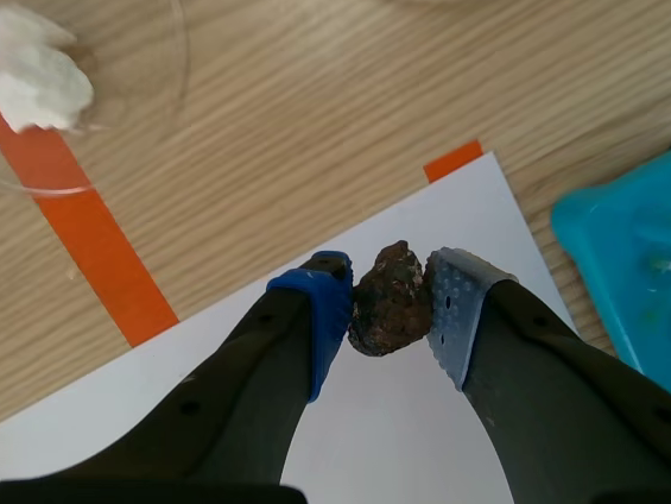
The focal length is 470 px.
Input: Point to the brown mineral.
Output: (388, 322)
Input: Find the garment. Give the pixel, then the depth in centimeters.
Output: I don't see any garment in this image.
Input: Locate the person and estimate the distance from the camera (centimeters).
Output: I can't spot any person.
